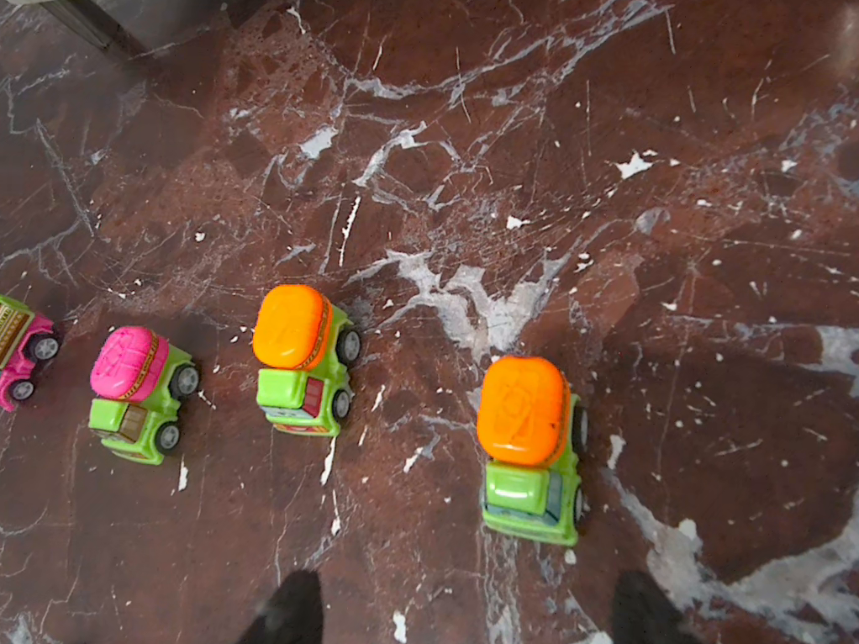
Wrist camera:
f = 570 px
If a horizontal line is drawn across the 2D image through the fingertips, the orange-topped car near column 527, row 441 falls above it.
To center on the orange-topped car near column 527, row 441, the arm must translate right.
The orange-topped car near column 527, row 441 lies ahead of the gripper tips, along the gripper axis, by 6 cm.
